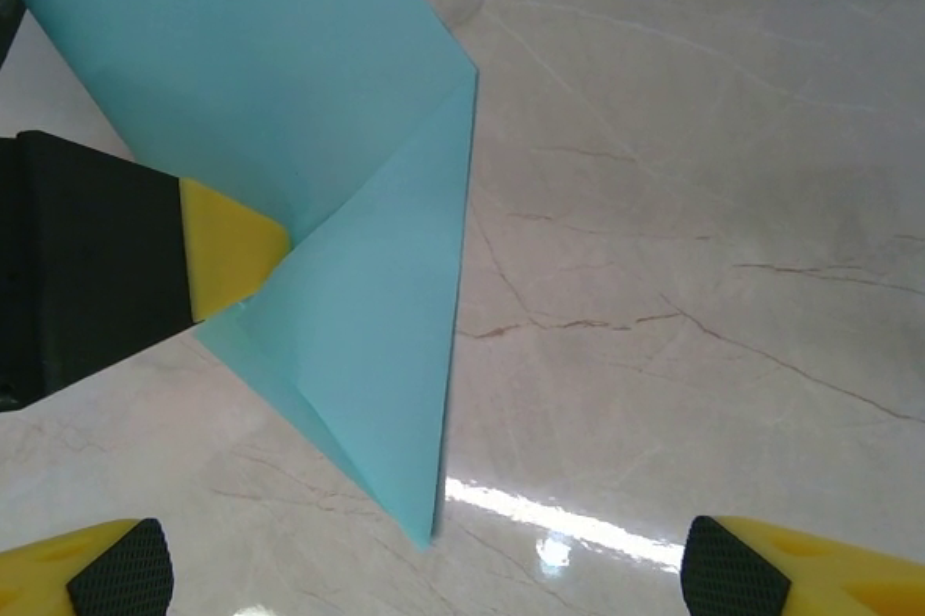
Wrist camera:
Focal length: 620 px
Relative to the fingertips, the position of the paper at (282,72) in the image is higher.
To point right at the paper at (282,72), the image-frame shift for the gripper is up.
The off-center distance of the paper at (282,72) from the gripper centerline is 1.7 in to the left.
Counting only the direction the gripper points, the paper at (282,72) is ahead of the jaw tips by 5.2 in.
